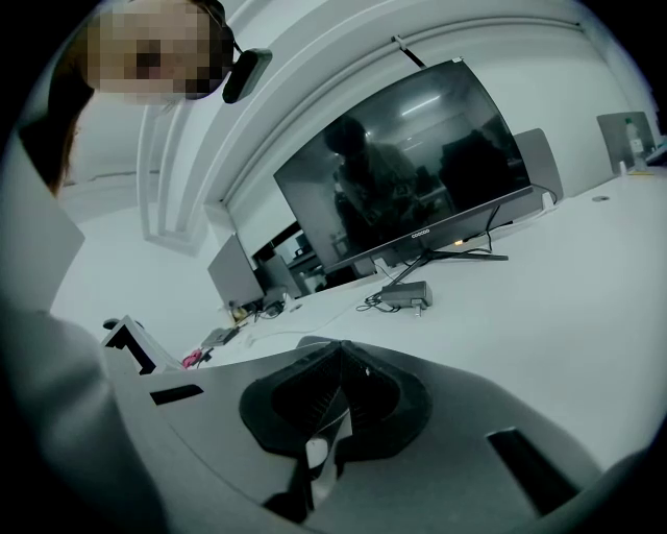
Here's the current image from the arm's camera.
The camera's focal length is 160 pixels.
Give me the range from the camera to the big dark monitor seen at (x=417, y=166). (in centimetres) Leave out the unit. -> 28.7
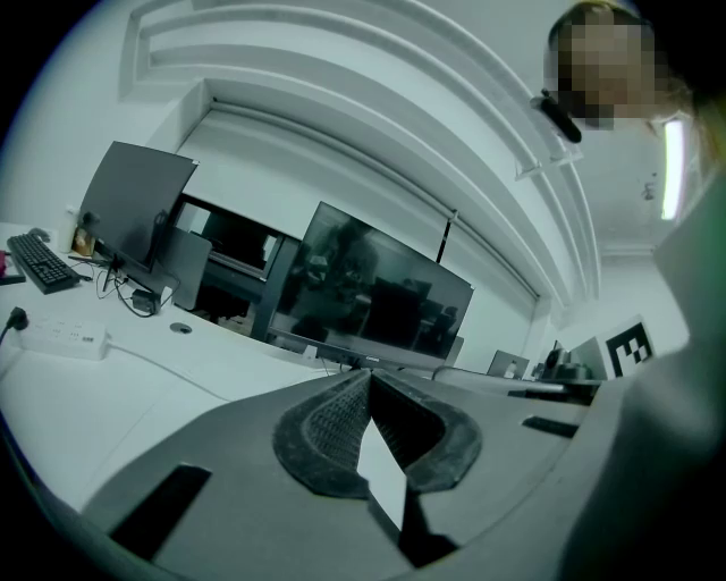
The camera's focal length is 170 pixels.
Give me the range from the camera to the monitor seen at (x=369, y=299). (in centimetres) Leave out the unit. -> 45.9
